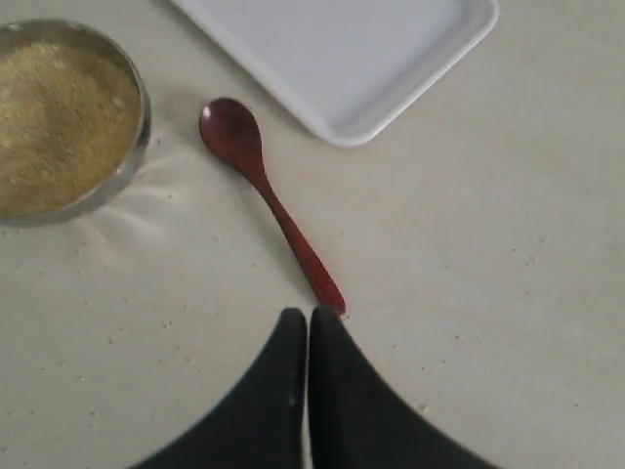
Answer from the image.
Question: In image coordinates, is the white tray at (346, 63) located right or left of the steel bowl at (57, 31)?
Answer: right

Question: The spoon at (229, 127) is where the white tray at (346, 63) has to end up. Which way does it move, left or right?
Answer: left

Question: relative to the steel bowl at (57, 31), is the spoon at (229, 127) down or up in the photo
Answer: down

Question: Would advancing the gripper 53 cm along its pointing direction leave the fingertips short of the point level with the spoon at (229, 127)?
Answer: Nope.

